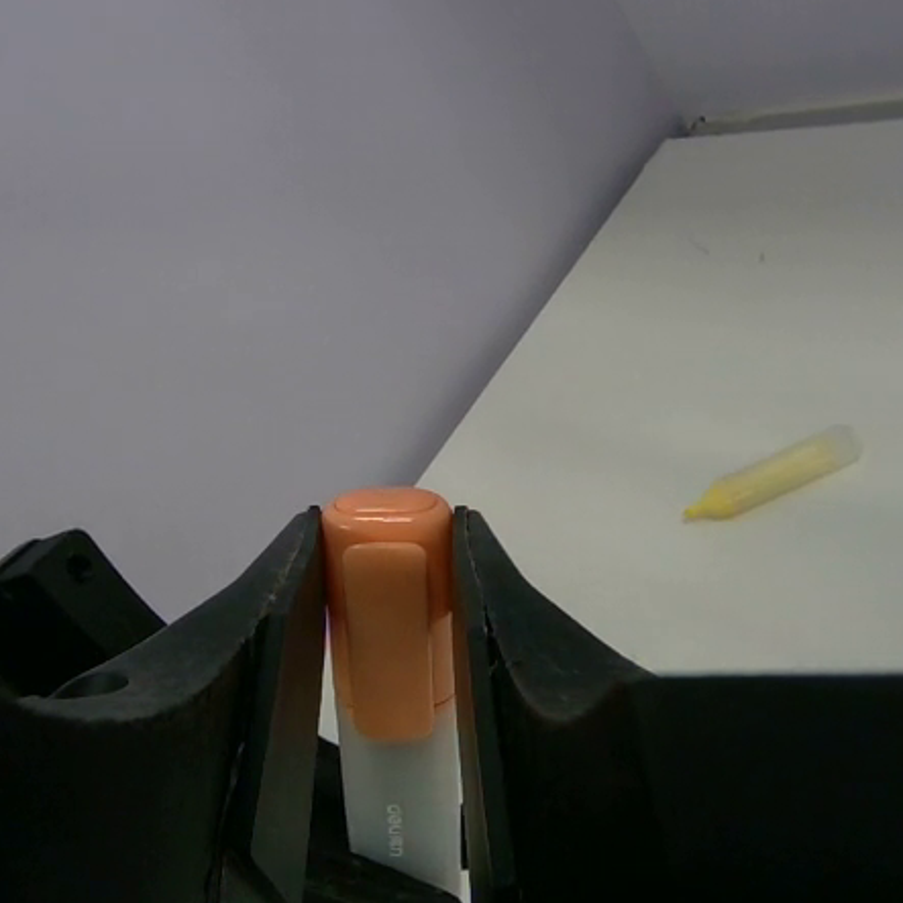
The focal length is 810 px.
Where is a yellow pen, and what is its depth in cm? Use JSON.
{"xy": [771, 475], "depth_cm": 45.9}
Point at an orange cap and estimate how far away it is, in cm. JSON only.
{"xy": [388, 618], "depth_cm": 13.8}
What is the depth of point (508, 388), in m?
0.671
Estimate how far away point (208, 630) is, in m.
0.092
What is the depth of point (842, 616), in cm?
39.5
